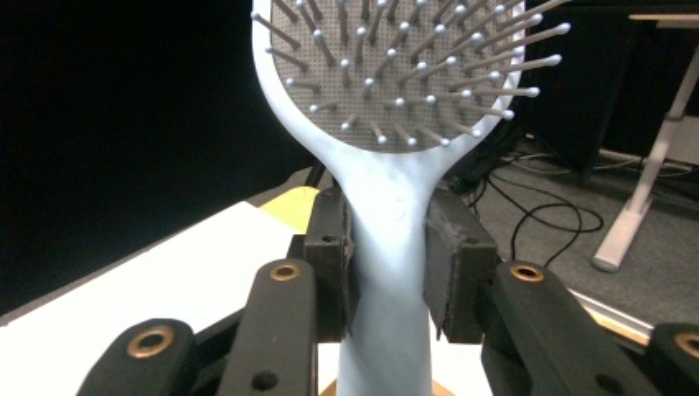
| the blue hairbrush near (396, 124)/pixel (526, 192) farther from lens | pixel (526, 192) |
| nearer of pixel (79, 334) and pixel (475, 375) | pixel (475, 375) |
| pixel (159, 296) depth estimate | 0.328 m |
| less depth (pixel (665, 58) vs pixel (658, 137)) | pixel (658, 137) |
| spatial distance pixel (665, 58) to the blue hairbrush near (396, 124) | 1.851 m |
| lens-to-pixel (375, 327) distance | 0.092 m |
